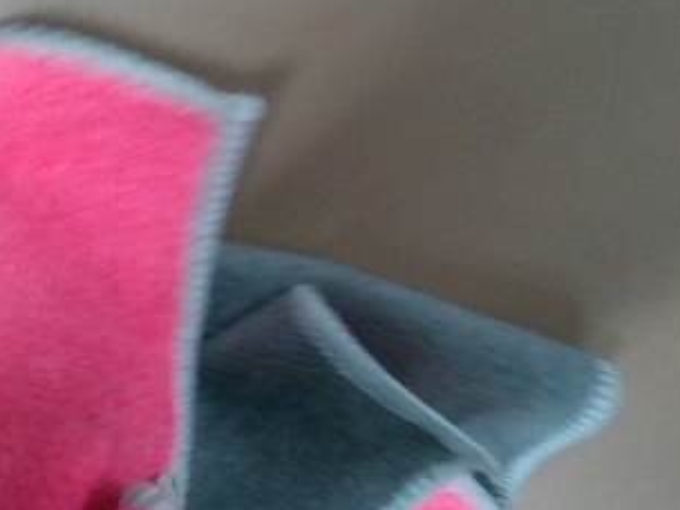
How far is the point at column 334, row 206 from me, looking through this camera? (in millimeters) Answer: 181mm
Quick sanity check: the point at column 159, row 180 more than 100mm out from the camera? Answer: Yes
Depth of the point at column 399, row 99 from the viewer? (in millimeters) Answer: 175mm
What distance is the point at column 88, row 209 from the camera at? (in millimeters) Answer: 149mm
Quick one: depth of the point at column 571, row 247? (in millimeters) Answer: 197mm
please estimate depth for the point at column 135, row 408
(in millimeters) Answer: 140mm
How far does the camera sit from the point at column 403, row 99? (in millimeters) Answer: 175mm
